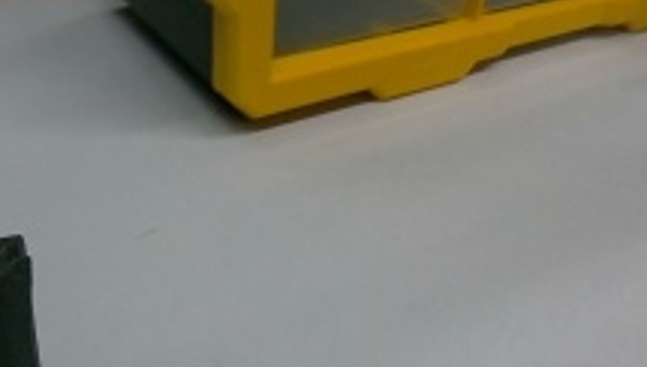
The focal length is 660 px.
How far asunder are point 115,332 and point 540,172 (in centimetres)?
17.7

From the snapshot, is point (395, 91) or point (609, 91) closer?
point (395, 91)

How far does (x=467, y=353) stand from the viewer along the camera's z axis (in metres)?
0.19

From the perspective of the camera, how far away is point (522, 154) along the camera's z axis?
0.913 ft

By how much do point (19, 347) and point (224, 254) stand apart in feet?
0.43

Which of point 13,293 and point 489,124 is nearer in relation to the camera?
point 13,293

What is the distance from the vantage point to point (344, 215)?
0.23 meters

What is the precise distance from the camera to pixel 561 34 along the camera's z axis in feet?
1.27

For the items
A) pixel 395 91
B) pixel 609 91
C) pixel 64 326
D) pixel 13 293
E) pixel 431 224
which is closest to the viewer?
pixel 13 293

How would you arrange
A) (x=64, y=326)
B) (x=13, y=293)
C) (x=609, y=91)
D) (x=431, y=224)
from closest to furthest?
(x=13, y=293), (x=64, y=326), (x=431, y=224), (x=609, y=91)

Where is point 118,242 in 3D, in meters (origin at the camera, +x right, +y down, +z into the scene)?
(-0.067, 0.019, 0.210)

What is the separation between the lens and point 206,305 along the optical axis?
0.632ft

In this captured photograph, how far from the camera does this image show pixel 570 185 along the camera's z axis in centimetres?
26.4

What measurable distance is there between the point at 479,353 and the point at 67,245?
0.435 ft

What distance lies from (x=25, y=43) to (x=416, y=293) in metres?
0.23

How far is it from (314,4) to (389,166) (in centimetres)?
7.2

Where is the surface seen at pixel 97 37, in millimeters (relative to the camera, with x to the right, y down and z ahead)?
(-113, -72, 329)

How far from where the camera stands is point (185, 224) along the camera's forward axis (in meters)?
0.22

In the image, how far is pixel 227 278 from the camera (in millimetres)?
202

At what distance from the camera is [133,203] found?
0.744ft

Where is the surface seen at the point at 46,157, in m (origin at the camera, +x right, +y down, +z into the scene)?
(-0.104, -0.009, 0.243)

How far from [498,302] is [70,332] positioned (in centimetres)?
13.0

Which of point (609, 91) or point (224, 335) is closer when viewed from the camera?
point (224, 335)
